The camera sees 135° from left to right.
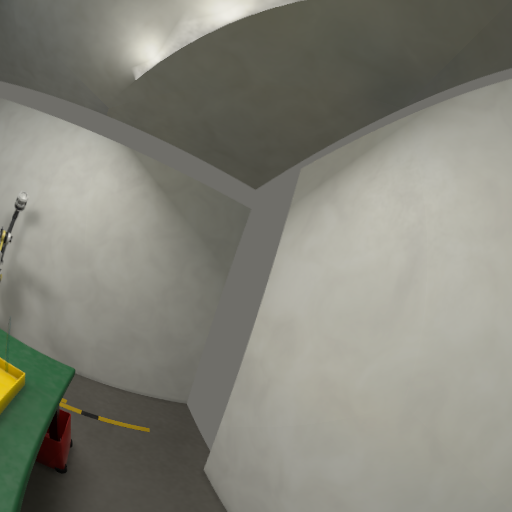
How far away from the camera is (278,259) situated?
57.67 inches

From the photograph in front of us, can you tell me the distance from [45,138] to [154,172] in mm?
1603

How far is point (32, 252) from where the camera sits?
1.428 metres

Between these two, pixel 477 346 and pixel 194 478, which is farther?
pixel 194 478

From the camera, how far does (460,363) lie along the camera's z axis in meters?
0.376

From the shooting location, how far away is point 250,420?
39.55 inches

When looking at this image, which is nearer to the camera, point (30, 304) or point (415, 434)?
point (415, 434)

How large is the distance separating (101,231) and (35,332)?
1401mm

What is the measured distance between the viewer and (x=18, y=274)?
131.4 centimetres

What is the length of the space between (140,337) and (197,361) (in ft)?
2.349

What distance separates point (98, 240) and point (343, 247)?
222.3 centimetres

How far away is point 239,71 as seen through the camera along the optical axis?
4.038 feet

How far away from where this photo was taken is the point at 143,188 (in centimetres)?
210.5

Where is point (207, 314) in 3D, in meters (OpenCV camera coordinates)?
(-0.554, 0.668, 2.386)

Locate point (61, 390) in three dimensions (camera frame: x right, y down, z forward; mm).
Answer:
(-875, 605, 562)

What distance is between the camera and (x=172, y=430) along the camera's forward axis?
148.9 cm

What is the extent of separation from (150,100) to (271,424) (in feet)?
9.274

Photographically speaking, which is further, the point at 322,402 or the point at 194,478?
the point at 194,478

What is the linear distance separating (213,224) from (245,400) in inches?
74.88

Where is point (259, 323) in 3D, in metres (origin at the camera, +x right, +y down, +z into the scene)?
(0.022, 0.432, 1.351)

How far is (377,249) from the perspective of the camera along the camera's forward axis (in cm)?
82.4

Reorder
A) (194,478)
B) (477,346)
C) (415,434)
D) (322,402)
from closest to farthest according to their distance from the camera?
(477,346)
(415,434)
(322,402)
(194,478)

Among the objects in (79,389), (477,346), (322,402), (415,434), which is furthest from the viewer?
(79,389)
